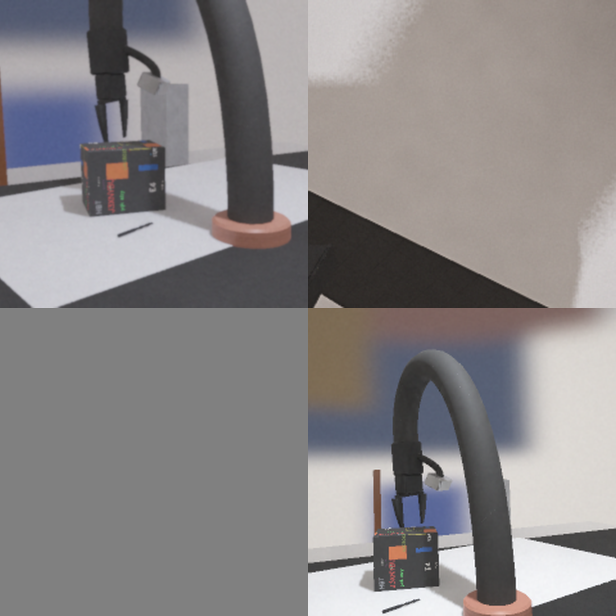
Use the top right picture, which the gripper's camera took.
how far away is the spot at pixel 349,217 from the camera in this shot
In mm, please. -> 209
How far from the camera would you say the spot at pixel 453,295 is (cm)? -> 22.0
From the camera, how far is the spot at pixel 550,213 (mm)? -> 191
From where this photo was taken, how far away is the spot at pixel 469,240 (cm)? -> 20.4
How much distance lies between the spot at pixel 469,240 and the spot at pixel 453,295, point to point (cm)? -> 3.0
